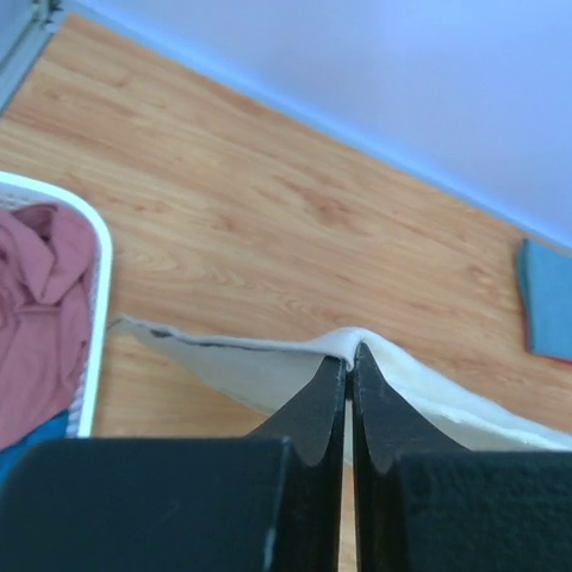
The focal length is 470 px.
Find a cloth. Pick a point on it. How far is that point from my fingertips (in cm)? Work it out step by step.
Where the fingertips would meet: pixel (350, 353), depth ≈ 14.9 cm
Cloth: pixel (29, 256), depth ≈ 43.6 cm
Forward = object depth - fingertip depth = 43.6 - 14.9 = 28.7 cm
Right of the fingertips ≈ -30.6 cm
Down from the fingertips ≈ -5.1 cm
Total distance = √(forward² + right² + down²) = √(28.7² + (-30.6)² + (-5.1)²) = 42.3 cm
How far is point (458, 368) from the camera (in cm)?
75.2
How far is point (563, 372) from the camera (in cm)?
87.4
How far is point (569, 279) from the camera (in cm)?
92.6
